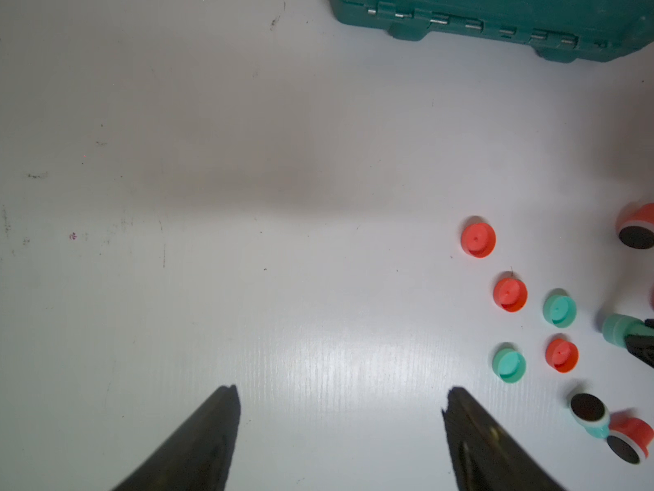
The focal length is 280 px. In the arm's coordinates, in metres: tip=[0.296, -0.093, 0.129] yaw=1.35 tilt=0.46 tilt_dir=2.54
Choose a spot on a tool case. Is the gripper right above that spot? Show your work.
Tool case: at (591, 29)
Going straight down, the gripper lands at: (314, 308)
Error right in the image ≈ 0.183 m
Error up in the image ≈ 0.183 m
Image right, in the arm's axes = (cos(yaw), sin(yaw)) = (cos(1.35), sin(1.35)) = (0.219, 0.976)
Image up, in the arm's axes = (-sin(yaw), cos(yaw)) = (-0.976, 0.219)
Move = error right × image right + error up × image up = 0.183 × (0.219, 0.976) + 0.183 × (-0.976, 0.219) = (-0.139, 0.219) m
Goal = tip + move = (0.296, -0.093) + (-0.139, 0.219) = (0.157, 0.126) m
Length of the move = √((-0.139)² + 0.219²) = 0.259 m
Lined up (within 0.02 m)? 0.259 ≥ 0.02, so no
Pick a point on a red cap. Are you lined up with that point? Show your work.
Red cap: at (479, 237)
Going straight down, the gripper lands at: (314, 308)
Error right in the image ≈ 0.133 m
Error up in the image ≈ 0.050 m
Image right, in the arm's axes = (cos(yaw), sin(yaw)) = (cos(1.35), sin(1.35)) = (0.219, 0.976)
Image up, in the arm's axes = (-sin(yaw), cos(yaw)) = (-0.976, 0.219)
Move = error right × image right + error up × image up = 0.133 × (0.219, 0.976) + 0.050 × (-0.976, 0.219) = (-0.020, 0.141) m
Goal = tip + move = (0.296, -0.093) + (-0.020, 0.141) = (0.276, 0.048) m
Length of the move = √((-0.020)² + 0.141²) = 0.142 m
Lined up (within 0.02 m)? 0.142 ≥ 0.02, so no
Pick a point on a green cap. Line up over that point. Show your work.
Green cap: at (561, 305)
Going straight down, the gripper lands at: (314, 308)
Error right in the image ≈ 0.215 m
Error up in the image ≈ -0.006 m
Image right, in the arm's axes = (cos(yaw), sin(yaw)) = (cos(1.35), sin(1.35)) = (0.219, 0.976)
Image up, in the arm's axes = (-sin(yaw), cos(yaw)) = (-0.976, 0.219)
Move = error right × image right + error up × image up = 0.215 × (0.219, 0.976) + (-0.006) × (-0.976, 0.219) = (0.053, 0.209) m
Goal = tip + move = (0.296, -0.093) + (0.053, 0.209) = (0.349, 0.116) m
Length of the move = √(0.053² + 0.209²) = 0.216 m
Lined up already (within 0.02 m)? 0.216 ≥ 0.02, so no
